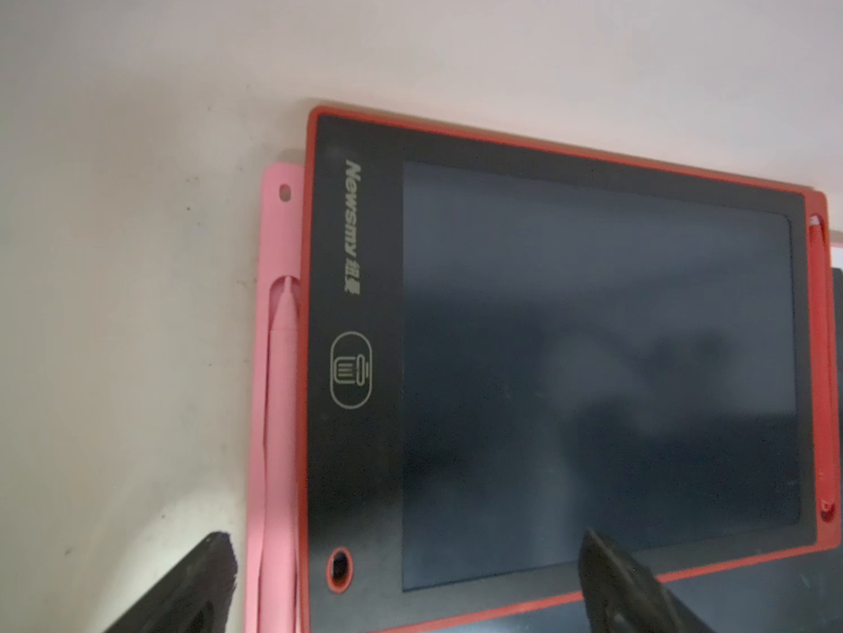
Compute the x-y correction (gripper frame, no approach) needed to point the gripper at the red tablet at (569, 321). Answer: Right 2.3 inches / up 1.3 inches.
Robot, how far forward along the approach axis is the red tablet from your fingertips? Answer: 2.2 inches.
